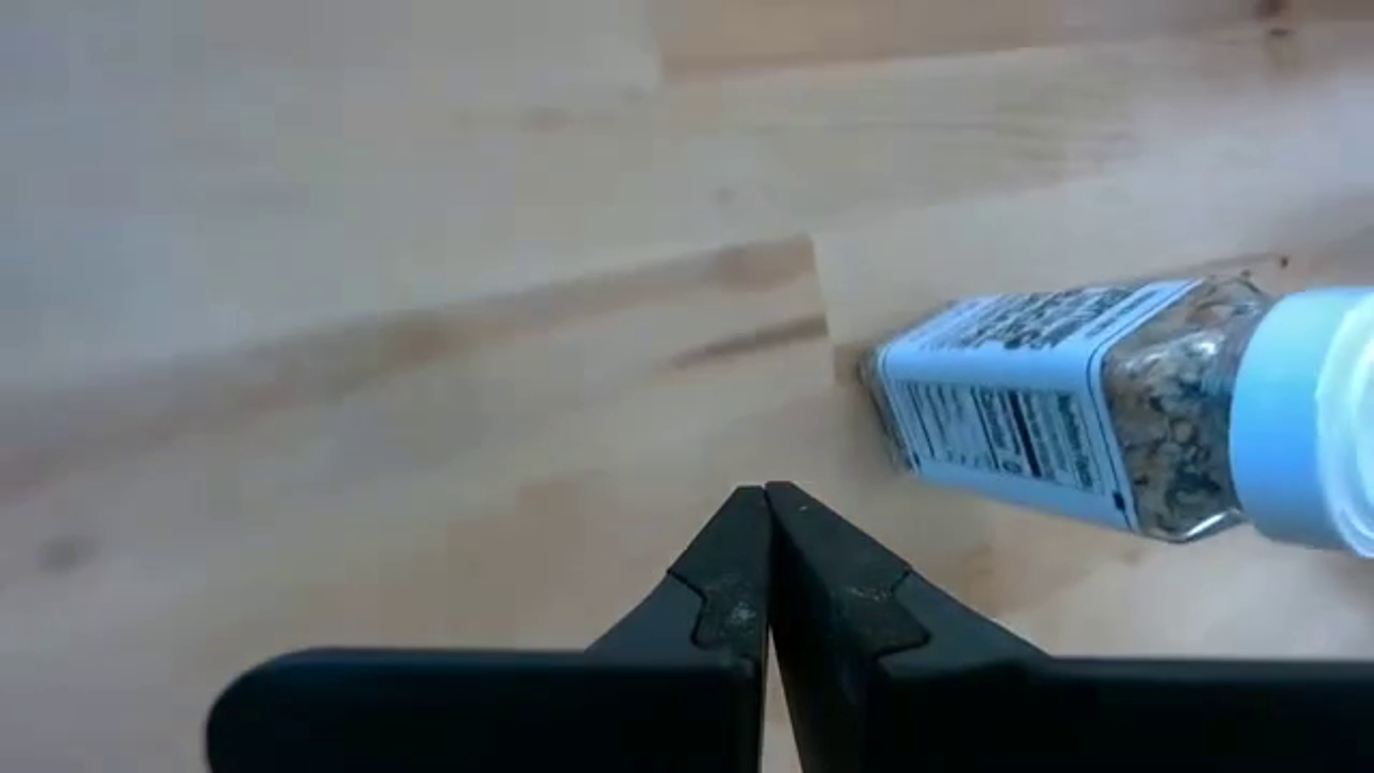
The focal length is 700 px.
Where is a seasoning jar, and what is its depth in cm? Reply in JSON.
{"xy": [1151, 409], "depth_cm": 12.0}
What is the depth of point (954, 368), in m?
0.158
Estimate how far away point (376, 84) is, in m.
0.143
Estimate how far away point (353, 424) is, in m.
0.145
